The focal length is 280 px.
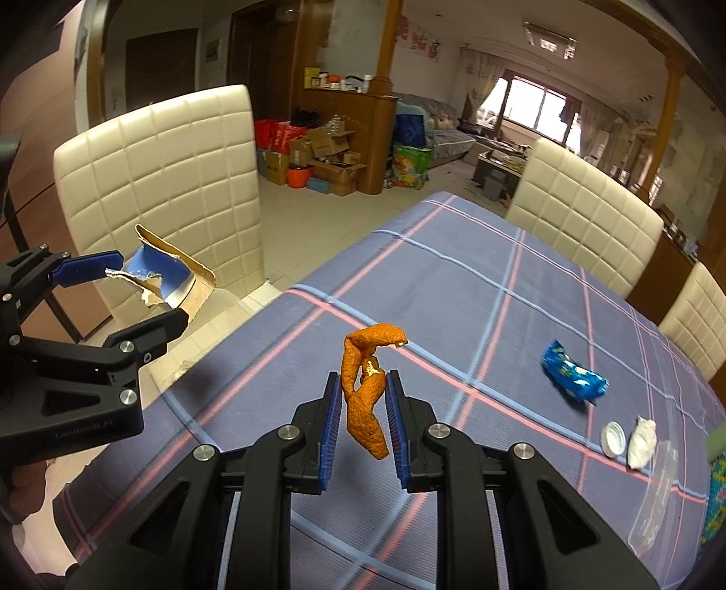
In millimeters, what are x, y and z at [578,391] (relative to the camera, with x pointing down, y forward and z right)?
(84, 210, 217)

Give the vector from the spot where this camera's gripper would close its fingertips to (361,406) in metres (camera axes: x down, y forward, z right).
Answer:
(0.002, -0.025, -0.001)

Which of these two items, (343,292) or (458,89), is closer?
(343,292)

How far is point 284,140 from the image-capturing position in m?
1.97

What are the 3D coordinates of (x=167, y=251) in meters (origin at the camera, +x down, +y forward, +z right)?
(-0.038, 0.150, -0.130)

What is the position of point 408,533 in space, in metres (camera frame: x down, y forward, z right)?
(0.151, 0.141, 0.031)

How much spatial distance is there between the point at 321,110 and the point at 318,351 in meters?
2.47

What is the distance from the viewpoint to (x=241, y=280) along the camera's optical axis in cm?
64.0

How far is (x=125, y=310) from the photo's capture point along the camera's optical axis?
0.38 meters

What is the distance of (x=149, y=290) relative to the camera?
0.12 meters

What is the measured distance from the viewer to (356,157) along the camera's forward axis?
2.06 m

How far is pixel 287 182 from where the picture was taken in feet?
7.30

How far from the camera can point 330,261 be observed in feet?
1.09

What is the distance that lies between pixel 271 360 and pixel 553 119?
622.5cm

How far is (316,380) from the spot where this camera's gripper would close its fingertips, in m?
0.10

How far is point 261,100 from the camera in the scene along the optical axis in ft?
7.03

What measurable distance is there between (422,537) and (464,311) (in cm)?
22.9

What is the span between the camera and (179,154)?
1.161ft

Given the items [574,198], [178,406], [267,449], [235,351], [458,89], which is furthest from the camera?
[458,89]

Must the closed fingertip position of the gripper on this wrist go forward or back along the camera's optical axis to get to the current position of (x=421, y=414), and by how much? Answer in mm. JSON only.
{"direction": "back", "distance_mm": 42}

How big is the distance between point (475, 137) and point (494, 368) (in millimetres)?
5324

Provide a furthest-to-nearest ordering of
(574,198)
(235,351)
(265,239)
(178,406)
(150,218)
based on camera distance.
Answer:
(265,239) > (574,198) > (150,218) > (235,351) > (178,406)

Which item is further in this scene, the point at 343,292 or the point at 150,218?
the point at 150,218

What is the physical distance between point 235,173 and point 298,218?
147.0cm

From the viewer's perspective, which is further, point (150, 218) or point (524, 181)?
point (524, 181)

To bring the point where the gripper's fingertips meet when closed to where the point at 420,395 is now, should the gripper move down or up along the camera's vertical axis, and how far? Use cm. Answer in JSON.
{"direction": "down", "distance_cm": 3.4}

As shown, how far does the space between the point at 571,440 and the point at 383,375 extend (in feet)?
0.77
